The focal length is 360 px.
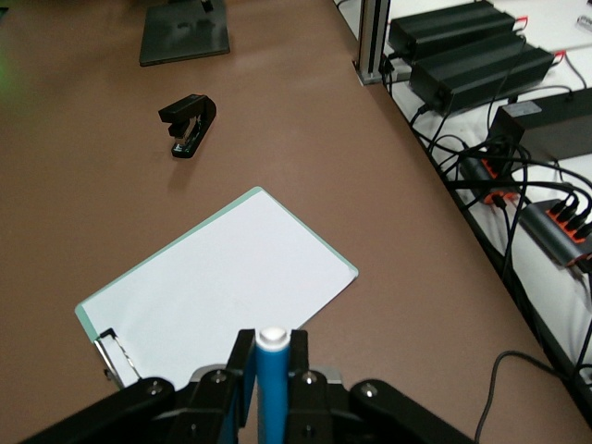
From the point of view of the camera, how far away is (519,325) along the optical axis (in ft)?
1.383

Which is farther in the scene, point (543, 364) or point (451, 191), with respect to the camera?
point (451, 191)

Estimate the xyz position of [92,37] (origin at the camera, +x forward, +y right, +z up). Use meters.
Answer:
(0.936, -0.542, 0.492)

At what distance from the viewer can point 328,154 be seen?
0.616 metres

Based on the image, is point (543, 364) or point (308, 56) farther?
point (308, 56)

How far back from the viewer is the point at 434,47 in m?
0.753

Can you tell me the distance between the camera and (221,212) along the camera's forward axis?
1.800 ft

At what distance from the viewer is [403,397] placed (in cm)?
10.9

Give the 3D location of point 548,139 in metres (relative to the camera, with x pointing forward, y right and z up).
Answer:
(0.546, 0.385, 0.130)

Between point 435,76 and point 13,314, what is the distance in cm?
76.4

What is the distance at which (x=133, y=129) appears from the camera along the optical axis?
0.688 metres

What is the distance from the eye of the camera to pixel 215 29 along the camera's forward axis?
90.6cm

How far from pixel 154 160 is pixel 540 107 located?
2.103 ft

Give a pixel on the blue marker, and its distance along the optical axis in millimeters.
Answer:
(272, 376), 145 millimeters

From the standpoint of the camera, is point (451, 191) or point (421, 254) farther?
point (451, 191)

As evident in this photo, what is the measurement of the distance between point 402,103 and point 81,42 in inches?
32.75

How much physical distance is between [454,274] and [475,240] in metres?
0.067

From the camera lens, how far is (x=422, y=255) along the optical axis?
0.486 metres
